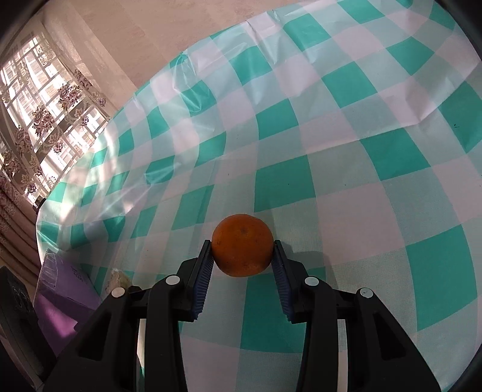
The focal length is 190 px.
Suppose a robot drags the green checked cloth @ (332, 121) a little to the left. Relative to the image, is that away from the centre or toward the centre?
a) away from the centre
b) toward the centre
Answer:
b) toward the centre
Would shoving the green checked cloth @ (332, 121) rightward bring it closer to the middle of the picture?
a) no
b) yes
Answer:
a) no
